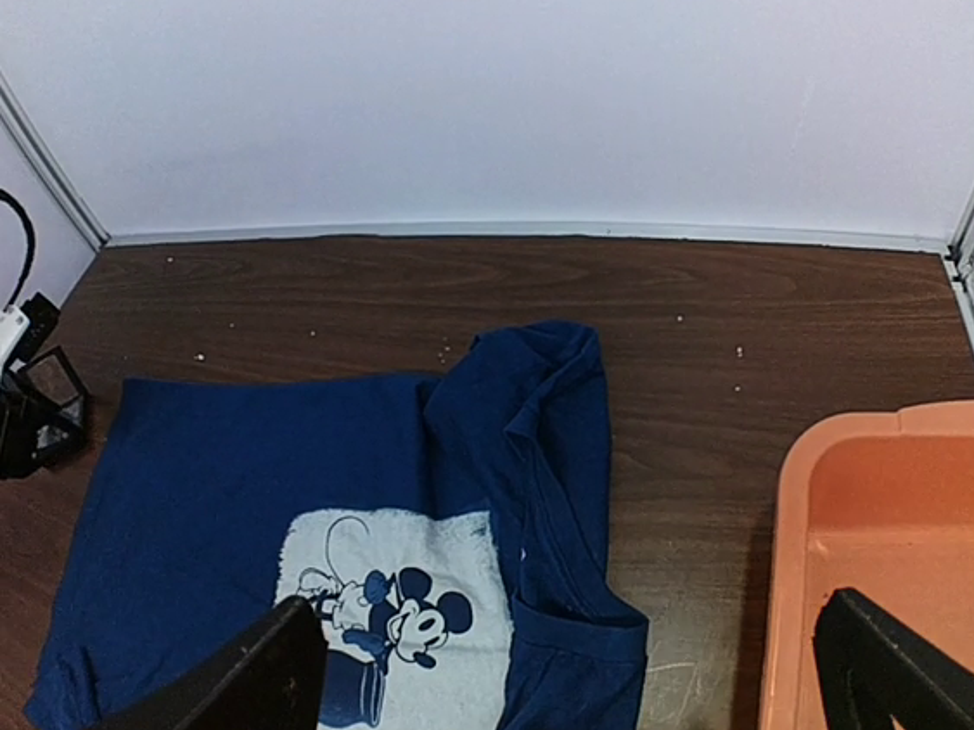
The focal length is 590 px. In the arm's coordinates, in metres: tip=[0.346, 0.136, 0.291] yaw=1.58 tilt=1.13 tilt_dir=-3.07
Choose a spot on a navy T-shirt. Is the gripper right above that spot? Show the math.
Navy T-shirt: at (428, 507)
Spot straight below the gripper: (628, 712)
Gap right in the picture: about -0.133 m
Gap up in the picture: about 0.140 m
Picture right, in the arm's axes = (cos(yaw), sin(yaw)) = (cos(1.58), sin(1.58)) = (-0.009, 1.000)
Picture up, in the arm's axes = (-sin(yaw), cos(yaw)) = (-1.000, -0.009)
Move = gap right * picture right + gap up * picture up = -0.133 * (-0.009, 1.000) + 0.140 * (-1.000, -0.009) = (-0.139, -0.134) m
Target = tip + move = (0.346, 0.136) + (-0.139, -0.134) = (0.207, 0.002) m
Distance to move = sqrt((-0.139)^2 + (-0.134)^2) = 0.193 m
Lined up (within 0.02 m)? 0.193 >= 0.02, so no
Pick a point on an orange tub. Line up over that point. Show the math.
Orange tub: at (959, 512)
Spot straight below the gripper: (628, 712)
Gap right in the picture: about 0.234 m
Gap up in the picture: about 0.094 m
Picture right, in the arm's axes = (cos(yaw), sin(yaw)) = (cos(1.58), sin(1.58)) = (-0.009, 1.000)
Picture up, in the arm's axes = (-sin(yaw), cos(yaw)) = (-1.000, -0.009)
Move = gap right * picture right + gap up * picture up = 0.234 * (-0.009, 1.000) + 0.094 * (-1.000, -0.009) = (-0.096, 0.233) m
Target = tip + move = (0.346, 0.136) + (-0.096, 0.233) = (0.250, 0.369) m
Distance to move = sqrt((-0.096)^2 + 0.233^2) = 0.252 m
Lined up to begin with (within 0.02 m)? 0.252 >= 0.02, so no
